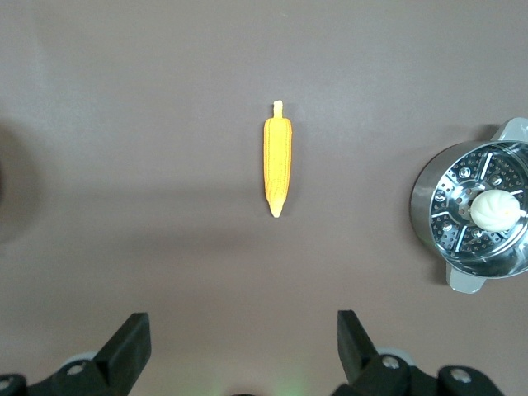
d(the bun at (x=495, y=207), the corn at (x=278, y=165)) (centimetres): 39.9
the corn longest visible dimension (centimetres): 20.8
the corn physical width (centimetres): 5.0
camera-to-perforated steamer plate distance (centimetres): 61.7
